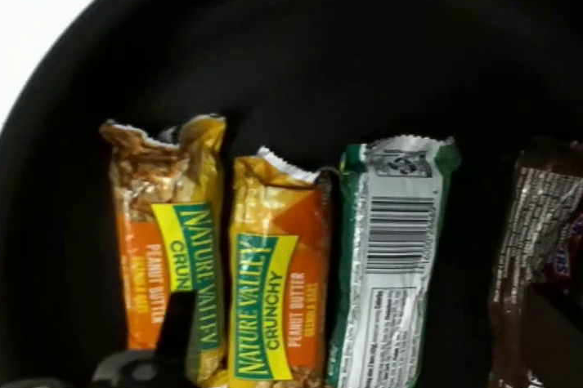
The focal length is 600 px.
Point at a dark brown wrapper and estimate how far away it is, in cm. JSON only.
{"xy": [557, 167], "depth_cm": 22.8}
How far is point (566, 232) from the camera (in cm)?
23.2
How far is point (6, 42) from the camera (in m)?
0.230
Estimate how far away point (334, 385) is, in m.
0.260
